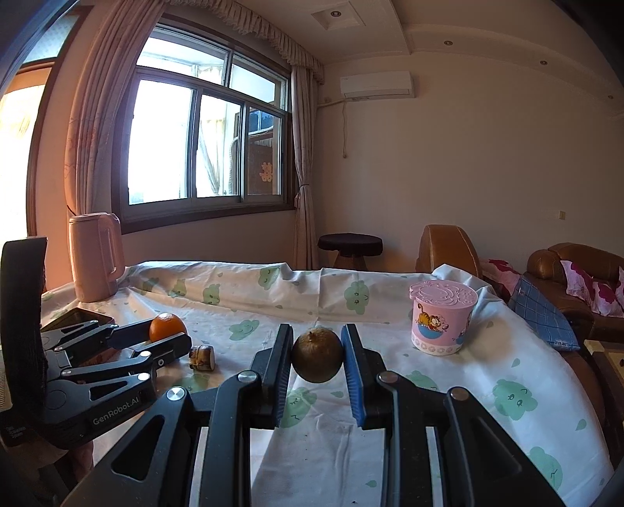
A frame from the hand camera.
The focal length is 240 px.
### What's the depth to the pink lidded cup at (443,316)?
0.27m

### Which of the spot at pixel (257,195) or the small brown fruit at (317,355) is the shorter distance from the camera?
the small brown fruit at (317,355)

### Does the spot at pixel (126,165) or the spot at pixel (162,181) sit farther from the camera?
the spot at pixel (162,181)

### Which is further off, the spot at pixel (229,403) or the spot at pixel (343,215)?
the spot at pixel (343,215)

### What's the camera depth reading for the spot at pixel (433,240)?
1.23m

